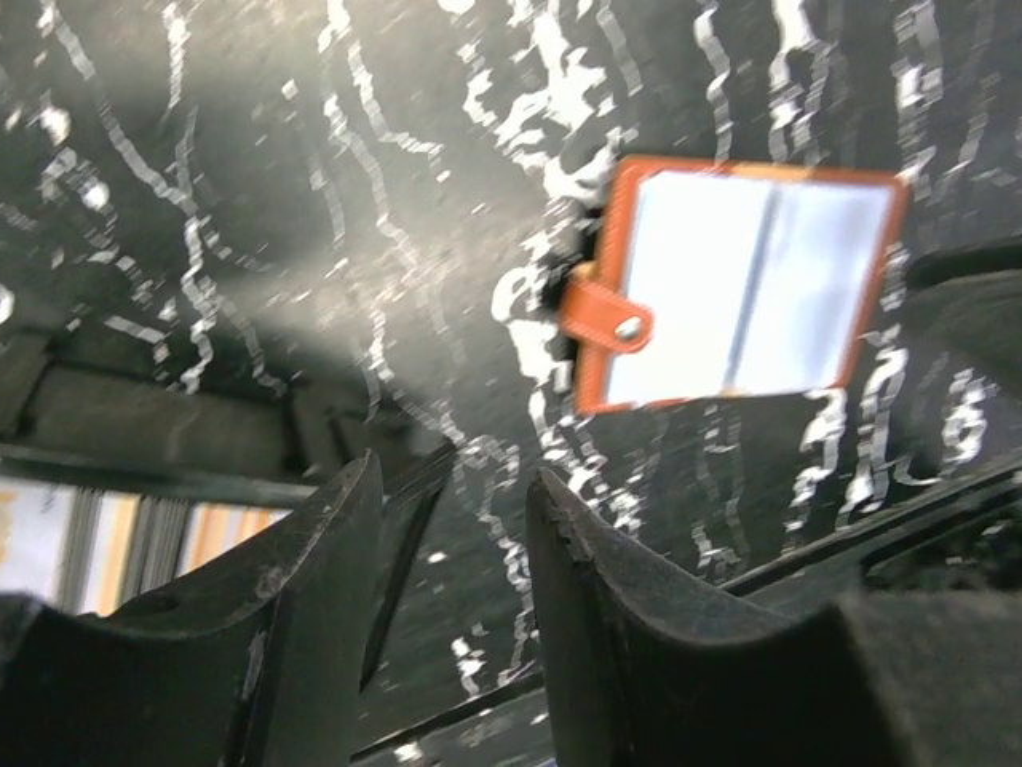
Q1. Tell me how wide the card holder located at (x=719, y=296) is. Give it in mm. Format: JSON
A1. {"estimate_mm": 102}

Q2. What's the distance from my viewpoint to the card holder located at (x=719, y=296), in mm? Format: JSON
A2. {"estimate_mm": 291}

